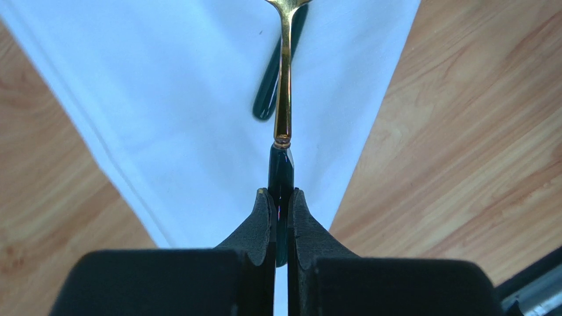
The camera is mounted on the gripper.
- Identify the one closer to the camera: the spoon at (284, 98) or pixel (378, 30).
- the spoon at (284, 98)
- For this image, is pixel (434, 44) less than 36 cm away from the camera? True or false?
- true
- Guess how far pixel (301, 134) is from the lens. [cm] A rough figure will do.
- 21 cm
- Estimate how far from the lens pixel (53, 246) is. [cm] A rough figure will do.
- 22 cm
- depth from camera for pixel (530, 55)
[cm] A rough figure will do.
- 20 cm
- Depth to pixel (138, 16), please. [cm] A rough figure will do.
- 19 cm
